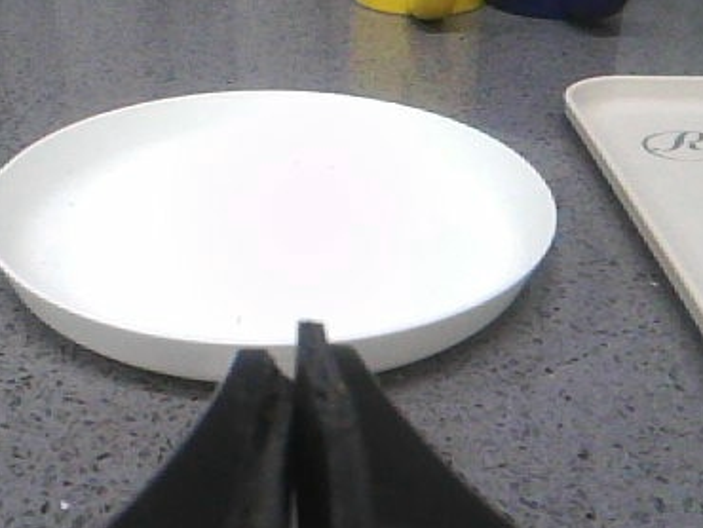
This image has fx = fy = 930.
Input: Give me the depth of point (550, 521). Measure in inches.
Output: approx. 8.2 in
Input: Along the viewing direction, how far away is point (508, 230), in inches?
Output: approx. 12.3 in
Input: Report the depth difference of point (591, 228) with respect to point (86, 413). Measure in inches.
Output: approx. 3.9 in
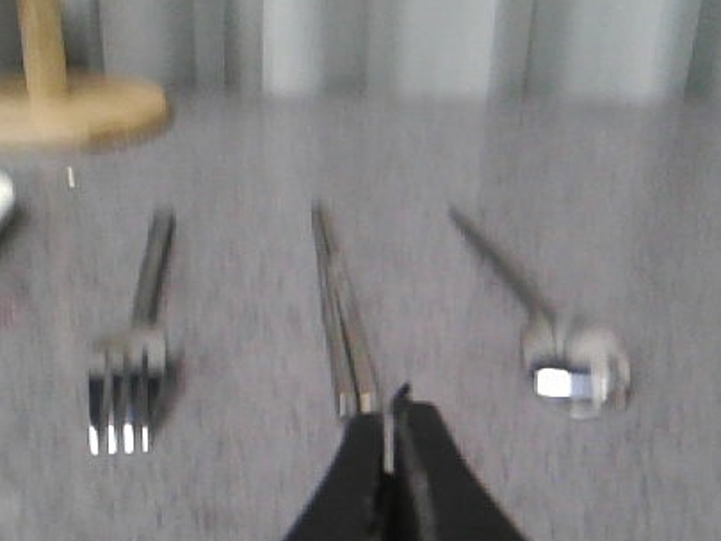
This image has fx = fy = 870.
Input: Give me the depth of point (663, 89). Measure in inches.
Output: approx. 26.9 in
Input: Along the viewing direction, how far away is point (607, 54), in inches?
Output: approx. 26.3 in
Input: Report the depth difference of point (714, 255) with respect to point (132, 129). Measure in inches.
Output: approx. -4.9 in
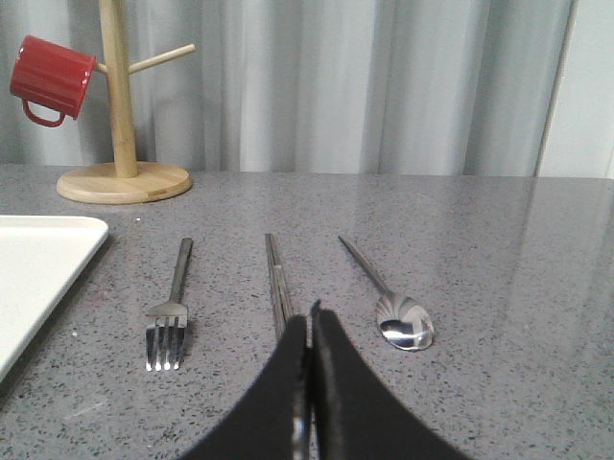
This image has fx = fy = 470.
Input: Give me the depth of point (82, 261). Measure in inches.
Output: approx. 14.0 in
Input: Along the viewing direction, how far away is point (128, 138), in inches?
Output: approx. 22.0 in
